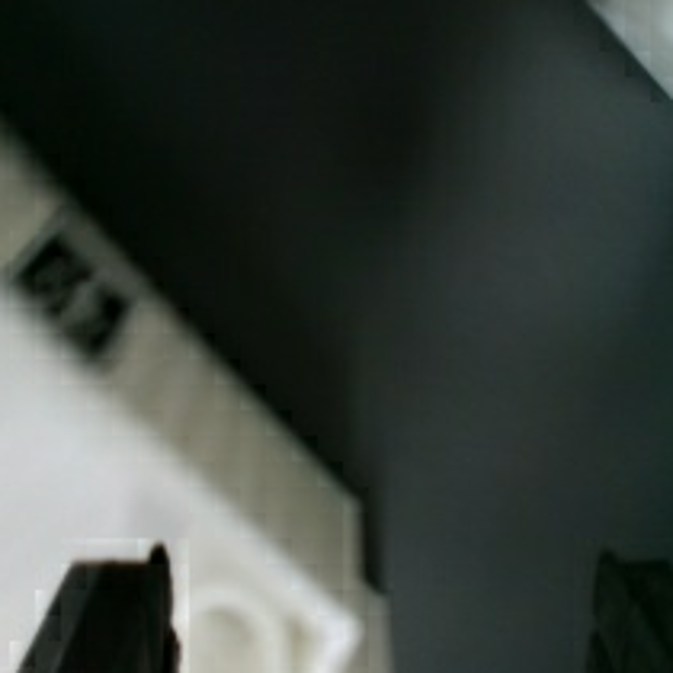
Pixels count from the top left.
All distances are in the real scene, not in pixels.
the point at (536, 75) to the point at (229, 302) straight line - 8.7 cm.
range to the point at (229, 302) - 13.9 cm.
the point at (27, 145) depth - 12.7 cm.
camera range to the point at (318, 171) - 13.1 cm.
